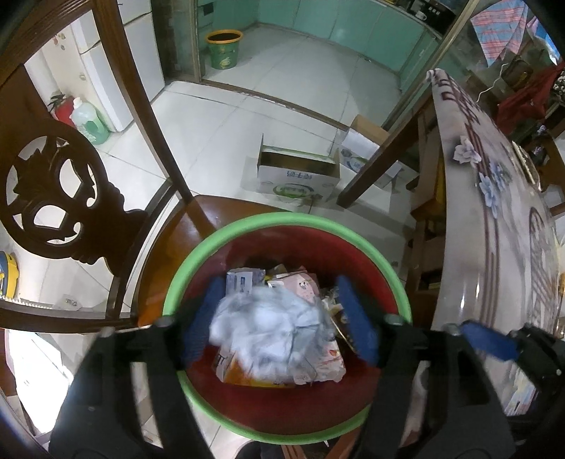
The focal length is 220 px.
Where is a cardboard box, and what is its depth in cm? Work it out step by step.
Location: (285, 172)
Edges: (257, 164), (339, 179)
Apparent size = sqrt((339 - 257)^2 + (179 - 164)^2) = 83 px
Real size ≈ 32.2 cm
Distance = focal length * real size / apparent size = 220 * 32.2 / 83 = 85.3 cm
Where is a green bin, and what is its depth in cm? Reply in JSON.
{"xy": [222, 42], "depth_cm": 104.1}
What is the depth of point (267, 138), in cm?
107.0
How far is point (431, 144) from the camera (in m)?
0.305
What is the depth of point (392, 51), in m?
1.493
